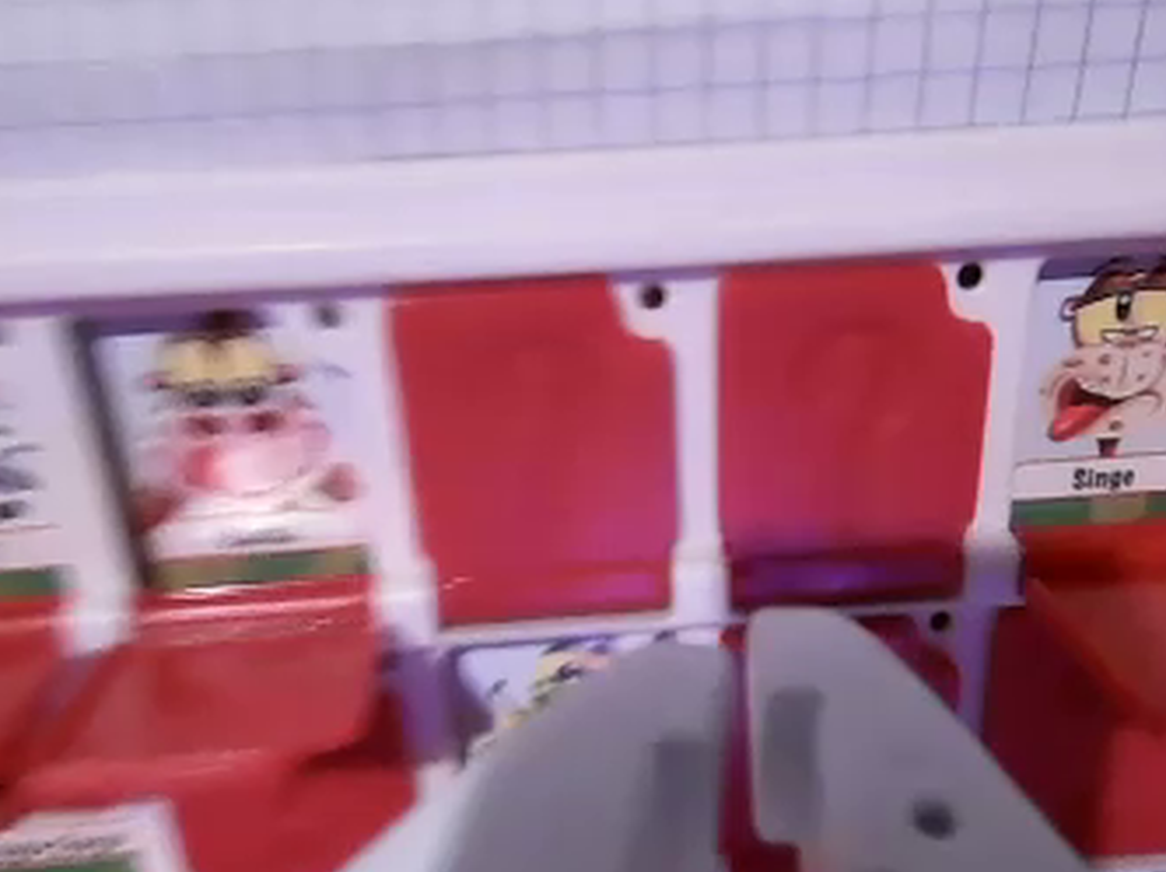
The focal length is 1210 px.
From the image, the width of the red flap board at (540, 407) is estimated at 1.0 inches.
